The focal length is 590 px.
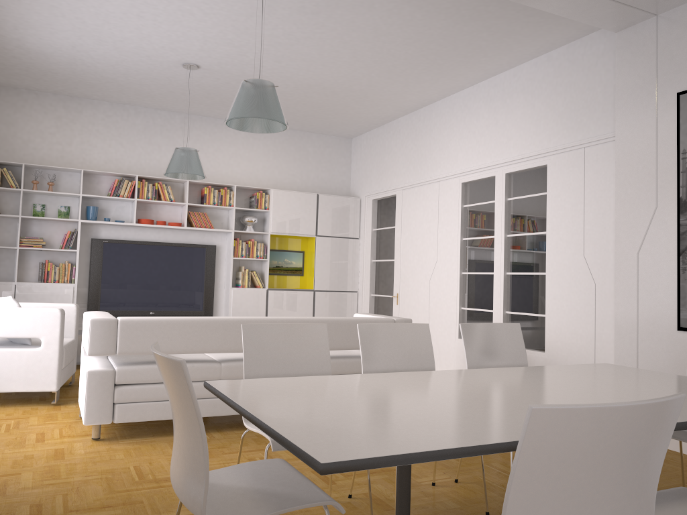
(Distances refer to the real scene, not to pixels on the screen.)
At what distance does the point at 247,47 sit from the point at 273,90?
2.13 meters

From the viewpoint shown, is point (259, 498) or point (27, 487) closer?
point (259, 498)

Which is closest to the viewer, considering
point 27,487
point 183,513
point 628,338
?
point 183,513

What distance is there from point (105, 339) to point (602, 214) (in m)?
4.18

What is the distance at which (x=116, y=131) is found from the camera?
26.8 feet

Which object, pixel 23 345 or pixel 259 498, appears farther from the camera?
pixel 23 345

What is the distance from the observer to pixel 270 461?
223 cm

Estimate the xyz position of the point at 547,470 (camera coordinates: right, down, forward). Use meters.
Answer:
(0.42, 0.46, 1.23)

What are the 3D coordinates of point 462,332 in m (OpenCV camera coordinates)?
(0.72, 0.53, 3.59)

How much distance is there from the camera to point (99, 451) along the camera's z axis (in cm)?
387

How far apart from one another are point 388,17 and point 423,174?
2870mm

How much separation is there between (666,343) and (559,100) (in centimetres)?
253

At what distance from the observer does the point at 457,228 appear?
709 cm

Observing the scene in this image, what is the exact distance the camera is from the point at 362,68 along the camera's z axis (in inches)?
258

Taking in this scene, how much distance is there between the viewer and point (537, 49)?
19.2 feet

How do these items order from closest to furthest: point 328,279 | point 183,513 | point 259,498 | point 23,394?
point 259,498 < point 183,513 < point 23,394 < point 328,279

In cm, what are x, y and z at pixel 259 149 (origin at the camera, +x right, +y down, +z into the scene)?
(-128, -146, 907)

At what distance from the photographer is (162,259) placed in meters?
8.21

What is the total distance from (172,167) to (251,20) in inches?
72.4

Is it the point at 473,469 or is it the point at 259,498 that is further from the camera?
the point at 473,469

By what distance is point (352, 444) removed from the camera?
5.25 ft

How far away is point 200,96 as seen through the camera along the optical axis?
25.4 ft

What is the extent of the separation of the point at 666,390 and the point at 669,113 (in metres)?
2.72
